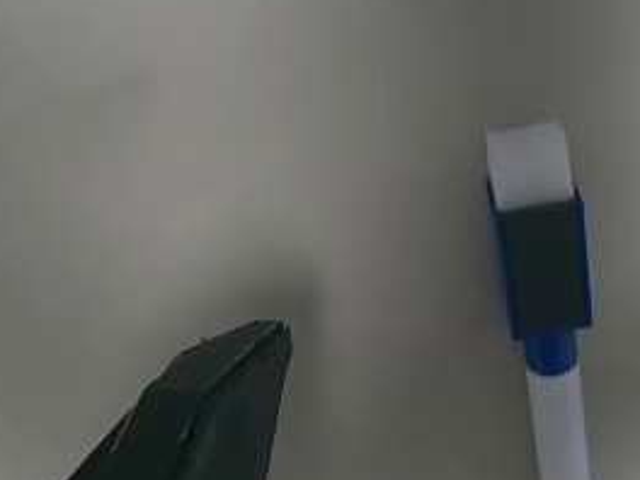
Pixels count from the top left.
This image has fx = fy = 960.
Q1. Judge whether pixel x=430, y=280 lies more than 20 centimetres away from the camera.
A1. no

Q2. Judge whether pixel x=263, y=280 lies more than 30 centimetres away from the camera.
A2. no

Q3. Judge whether pixel x=425, y=301 lies more than 10 centimetres away from the camera.
A3. yes

Q4. Judge whether pixel x=549, y=311 lies more than 33 centimetres away from the camera.
A4. no

Q5. Judge whether pixel x=459, y=398 lies more than 30 centimetres away from the camera.
A5. no

Q6. Judge whether pixel x=379, y=282 lies more than 9 centimetres away from the camera.
A6. yes

